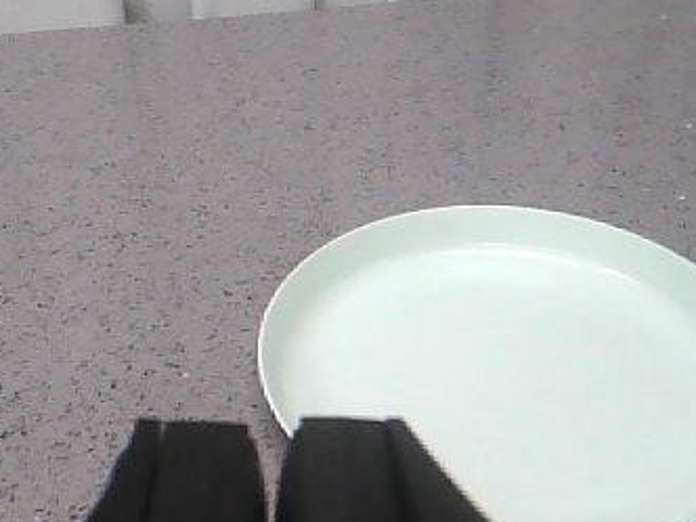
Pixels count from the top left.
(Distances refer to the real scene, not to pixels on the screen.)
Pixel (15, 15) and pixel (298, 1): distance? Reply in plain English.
Pixel (15, 15) and pixel (298, 1) are 18.7 centimeters apart.
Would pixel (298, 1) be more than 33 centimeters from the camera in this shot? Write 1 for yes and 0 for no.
1
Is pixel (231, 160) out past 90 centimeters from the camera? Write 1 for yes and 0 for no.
0
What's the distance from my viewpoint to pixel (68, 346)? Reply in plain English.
The distance from the camera to pixel (68, 346) is 40.8 centimeters.
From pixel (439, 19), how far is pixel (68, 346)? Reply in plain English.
A string stretched from pixel (439, 19) to pixel (68, 346) would measure 36.8 centimeters.
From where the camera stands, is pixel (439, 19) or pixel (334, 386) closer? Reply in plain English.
When pixel (439, 19) and pixel (334, 386) are compared by distance to the camera, the closer is pixel (334, 386).
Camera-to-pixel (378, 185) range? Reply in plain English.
The distance from the camera to pixel (378, 185) comes out to 50.8 centimeters.
